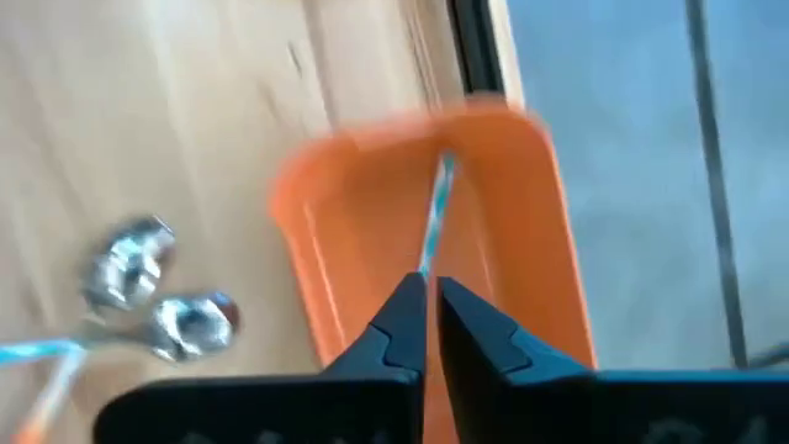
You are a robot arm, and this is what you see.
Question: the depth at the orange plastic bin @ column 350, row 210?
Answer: 25.9 centimeters

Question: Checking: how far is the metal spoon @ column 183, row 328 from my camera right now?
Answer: 23.6 centimeters

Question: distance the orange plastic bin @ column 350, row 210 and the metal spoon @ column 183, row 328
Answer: 12.2 centimeters

